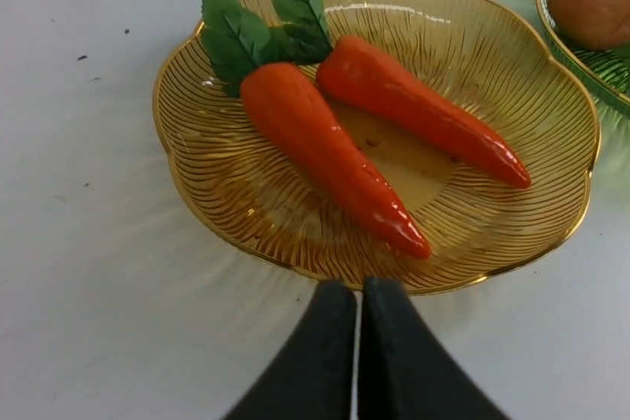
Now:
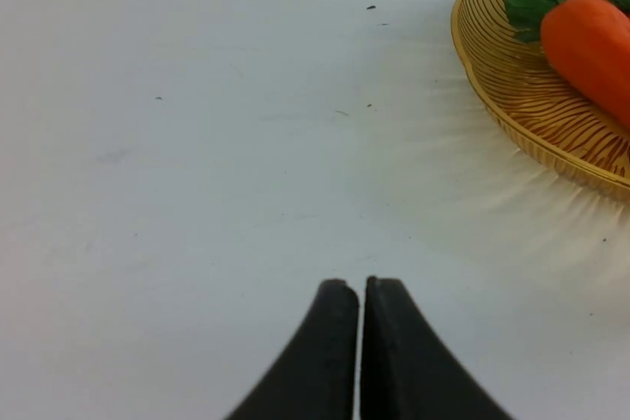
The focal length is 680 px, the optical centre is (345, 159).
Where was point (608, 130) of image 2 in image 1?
[303, 185]
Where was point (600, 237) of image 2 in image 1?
[294, 297]
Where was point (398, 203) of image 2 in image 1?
[118, 297]
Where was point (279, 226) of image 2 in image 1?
[2, 347]
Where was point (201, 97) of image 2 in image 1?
out of view
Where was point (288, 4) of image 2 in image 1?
out of view
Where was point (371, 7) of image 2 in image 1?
[83, 58]
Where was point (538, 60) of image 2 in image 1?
[245, 112]
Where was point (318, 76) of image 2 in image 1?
[30, 155]
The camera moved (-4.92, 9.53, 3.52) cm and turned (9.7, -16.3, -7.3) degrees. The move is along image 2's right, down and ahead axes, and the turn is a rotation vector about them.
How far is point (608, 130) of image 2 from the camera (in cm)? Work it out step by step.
Match in image 1: (303, 185)
Lens distortion: small
Without the rotation = (303, 185) rotated by (-9.7, 16.3, 7.3) degrees = (489, 312)
Parallax in y = 312 - 130 = 182 px
Pixels from centre = 312 - 159 = 153 px
Depth = (focal length * move down - pixels from centre * move ahead) / parallax = (680 * 9.53 - 153 * 3.52) / 182 = (6480.4 - 538.56) / 182 = 5941.84 / 182 = 32.6 cm
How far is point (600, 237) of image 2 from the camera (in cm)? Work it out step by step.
Match in image 1: (294, 297)
Lens distortion: small
Without the rotation = (294, 297) rotated by (-9.7, 16.3, 7.3) degrees = (466, 431)
Parallax in y = 431 - 237 = 194 px
Pixels from centre = 431 - 159 = 272 px
Depth = (focal length * move down - pixels from centre * move ahead) / parallax = (680 * 9.53 - 272 * 3.52) / 194 = (6480.4 - 957.44) / 194 = 5522.96 / 194 = 28.5 cm
